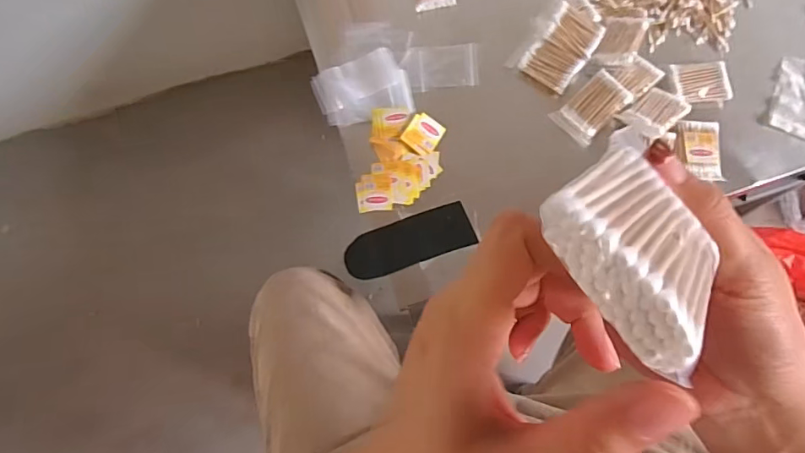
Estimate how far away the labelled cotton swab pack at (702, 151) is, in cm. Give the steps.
Endpoints: (700, 121), (701, 179)
Real size ≈ 7.6 cm
Size in pixels = √((701 − 700)² + (179 − 121)²) = 58 px
Focal length ≈ 490 px
Depth = focal length × real size ÷ size in pixels = 490 × 7.6 ÷ 58 = 64.2 cm
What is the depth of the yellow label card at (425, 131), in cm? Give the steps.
Endpoints: (433, 118), (411, 152)
Real size ≈ 5.5 cm
Size in pixels = √((433 − 411)² + (152 − 118)²) = 40 px
Depth = focal length × real size ÷ size in pixels = 490 × 5.5 ÷ 40 = 67.4 cm
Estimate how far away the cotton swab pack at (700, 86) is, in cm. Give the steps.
Endpoints: (671, 83), (730, 83)
Real size ≈ 8.1 cm
Size in pixels = 730 − 671 = 59 px
Depth = focal length × real size ÷ size in pixels = 490 × 8.1 ÷ 59 = 67.3 cm
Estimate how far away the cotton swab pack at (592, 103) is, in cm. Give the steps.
Endpoints: (566, 133), (618, 81)
Real size ≈ 10.0 cm
Size in pixels = √((618 − 566)² + (133 − 81)²) = 74 px
Depth = focal length × real size ÷ size in pixels = 490 × 10.0 ÷ 74 = 66.2 cm
